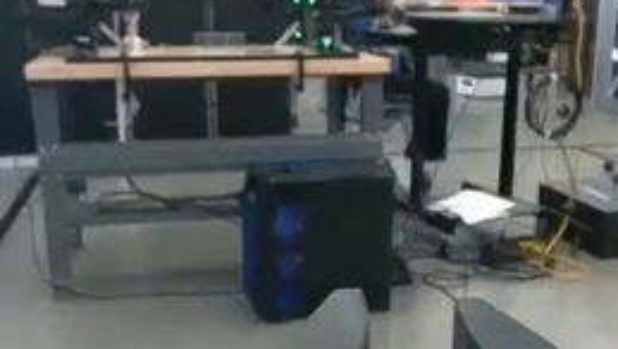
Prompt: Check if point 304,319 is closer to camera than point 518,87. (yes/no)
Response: yes

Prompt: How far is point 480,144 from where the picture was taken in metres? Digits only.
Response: 4.25

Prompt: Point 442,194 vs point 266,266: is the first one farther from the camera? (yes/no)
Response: yes

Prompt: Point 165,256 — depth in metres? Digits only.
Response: 3.13

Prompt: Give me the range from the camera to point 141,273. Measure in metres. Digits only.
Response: 2.96

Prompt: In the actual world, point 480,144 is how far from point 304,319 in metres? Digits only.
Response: 2.08

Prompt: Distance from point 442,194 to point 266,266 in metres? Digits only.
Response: 1.25

